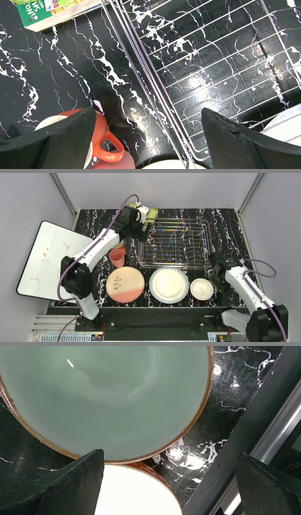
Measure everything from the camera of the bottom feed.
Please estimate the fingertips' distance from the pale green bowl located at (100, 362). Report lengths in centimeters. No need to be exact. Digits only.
9
